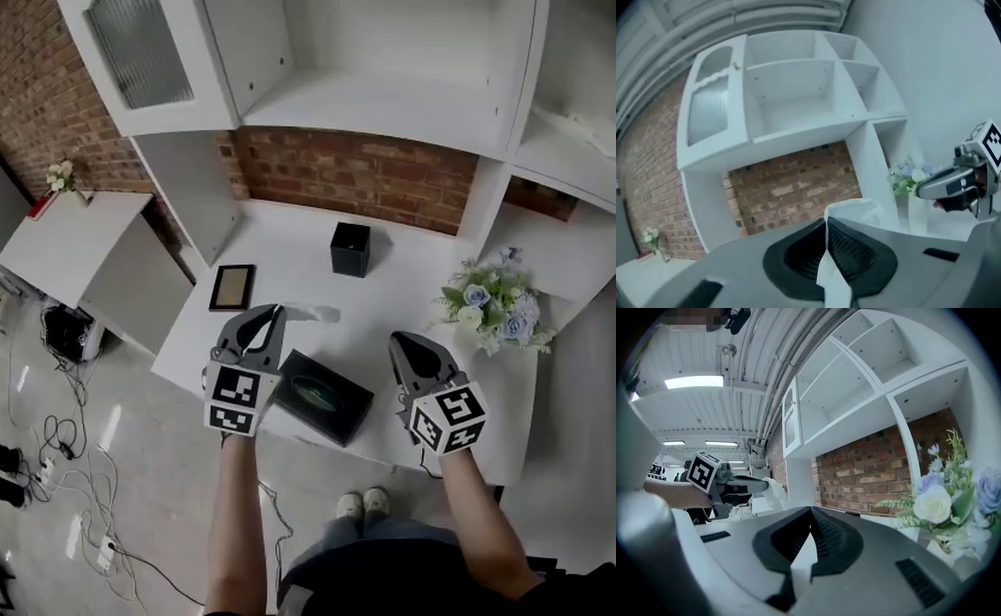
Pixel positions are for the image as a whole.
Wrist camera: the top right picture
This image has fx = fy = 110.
The real-world distance between the spot at pixel (757, 179) and the shelves near (797, 95) is approximately 20.1 inches.
As the crow flies, the spot at pixel (825, 97) to the spot at pixel (790, 183) is 20.7 inches.
The vector from the spot at pixel (765, 100) to the spot at pixel (845, 157) has a length of 21.8 inches.
In camera coordinates, the shelves near (797, 95) has a depth of 23.0 inches.
The distance from the camera to the spot at pixel (755, 129) is 14.7 inches.
